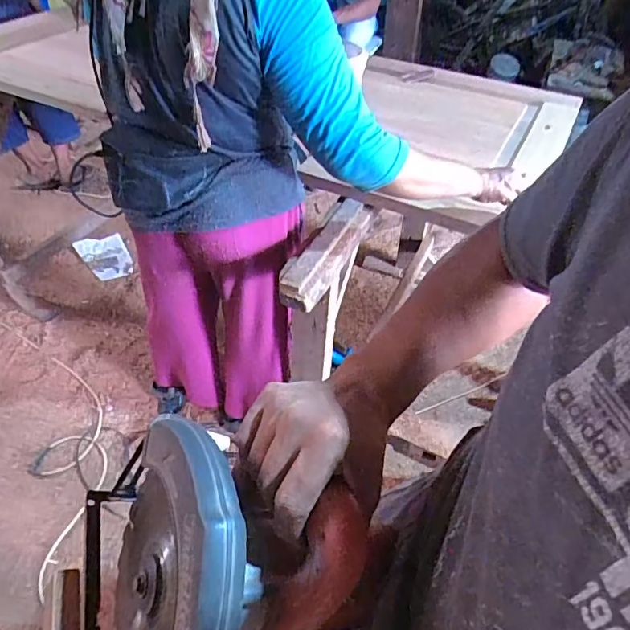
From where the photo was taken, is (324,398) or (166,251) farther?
(166,251)

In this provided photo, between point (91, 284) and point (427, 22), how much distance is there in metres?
1.719

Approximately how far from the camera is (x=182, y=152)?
0.841 metres

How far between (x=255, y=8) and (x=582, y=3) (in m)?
2.160

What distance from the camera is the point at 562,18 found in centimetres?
212.1

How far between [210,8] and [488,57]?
202.1cm

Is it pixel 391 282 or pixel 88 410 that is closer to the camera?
pixel 88 410

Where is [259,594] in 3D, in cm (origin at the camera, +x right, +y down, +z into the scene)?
(-3.6, 18.5, 32.9)

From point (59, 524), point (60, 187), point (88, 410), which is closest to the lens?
point (59, 524)

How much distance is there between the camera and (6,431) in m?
1.507

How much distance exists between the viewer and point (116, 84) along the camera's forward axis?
0.856 metres

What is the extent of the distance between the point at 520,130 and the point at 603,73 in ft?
3.407

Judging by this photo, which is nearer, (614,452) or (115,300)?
(614,452)

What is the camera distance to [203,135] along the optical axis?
0.810 metres

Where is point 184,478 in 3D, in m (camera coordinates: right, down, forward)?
(-0.085, 0.106, 0.323)

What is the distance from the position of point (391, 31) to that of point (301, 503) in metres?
2.001

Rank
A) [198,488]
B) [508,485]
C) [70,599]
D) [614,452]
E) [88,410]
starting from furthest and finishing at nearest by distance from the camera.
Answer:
[88,410], [70,599], [198,488], [508,485], [614,452]

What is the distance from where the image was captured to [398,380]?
15.45 inches

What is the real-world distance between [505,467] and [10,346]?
6.251 feet

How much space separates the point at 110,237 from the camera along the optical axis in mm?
2242

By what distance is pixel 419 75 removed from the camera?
4.520 ft

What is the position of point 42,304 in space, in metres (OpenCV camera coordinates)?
(-1.016, -0.037, 1.848)

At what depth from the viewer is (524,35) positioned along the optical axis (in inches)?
86.26
